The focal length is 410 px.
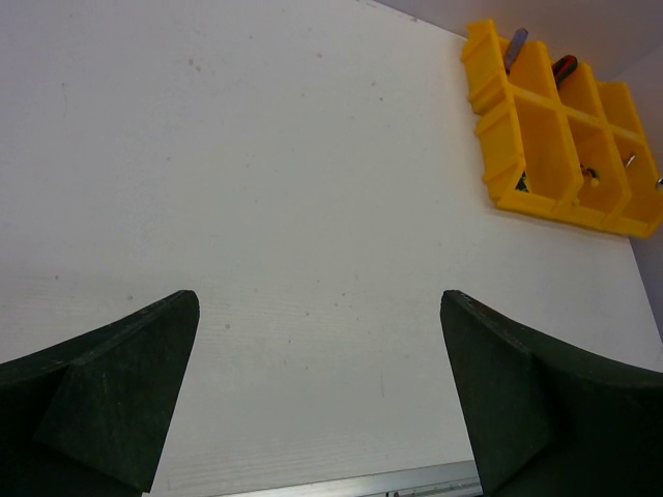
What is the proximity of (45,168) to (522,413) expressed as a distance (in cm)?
43.6

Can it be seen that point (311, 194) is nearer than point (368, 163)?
Yes

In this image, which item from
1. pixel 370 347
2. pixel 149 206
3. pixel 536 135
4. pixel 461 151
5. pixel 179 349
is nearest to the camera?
pixel 179 349

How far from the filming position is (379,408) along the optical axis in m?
0.434

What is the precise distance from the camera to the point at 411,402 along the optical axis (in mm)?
453

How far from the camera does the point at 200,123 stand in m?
0.454

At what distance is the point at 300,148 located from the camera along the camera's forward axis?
0.501 metres

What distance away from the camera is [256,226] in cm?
44.2

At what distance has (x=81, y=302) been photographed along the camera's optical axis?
0.349 metres

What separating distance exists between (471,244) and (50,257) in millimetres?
496

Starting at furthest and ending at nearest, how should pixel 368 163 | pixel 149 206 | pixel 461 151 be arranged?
1. pixel 461 151
2. pixel 368 163
3. pixel 149 206

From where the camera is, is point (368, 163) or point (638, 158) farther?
point (638, 158)

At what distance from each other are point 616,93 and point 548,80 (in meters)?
0.242

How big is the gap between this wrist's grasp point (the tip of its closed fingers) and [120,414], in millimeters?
73

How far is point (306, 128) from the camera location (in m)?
0.514

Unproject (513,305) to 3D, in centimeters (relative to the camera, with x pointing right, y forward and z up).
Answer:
(25.2, 56.8, -7.3)

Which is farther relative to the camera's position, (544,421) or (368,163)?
(368,163)

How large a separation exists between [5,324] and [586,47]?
3.242ft

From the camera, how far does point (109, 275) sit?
1.198ft

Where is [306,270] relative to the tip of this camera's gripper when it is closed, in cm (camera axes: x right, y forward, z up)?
(-2.5, 30.0, -0.2)

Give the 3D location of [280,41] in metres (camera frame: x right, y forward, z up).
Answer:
(-0.073, 0.545, 0.288)

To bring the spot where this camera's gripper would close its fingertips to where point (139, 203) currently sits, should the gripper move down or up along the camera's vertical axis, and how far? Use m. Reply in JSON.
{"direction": "up", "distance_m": 0.066}

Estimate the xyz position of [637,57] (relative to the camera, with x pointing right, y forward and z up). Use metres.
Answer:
(0.604, 0.797, 0.392)

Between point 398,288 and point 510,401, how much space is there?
0.404 m

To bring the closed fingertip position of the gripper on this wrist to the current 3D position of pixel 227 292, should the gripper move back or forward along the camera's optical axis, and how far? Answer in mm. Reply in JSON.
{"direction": "forward", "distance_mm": 256}

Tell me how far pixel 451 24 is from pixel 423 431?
26.51 inches

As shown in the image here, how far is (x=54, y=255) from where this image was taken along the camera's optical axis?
0.352 m
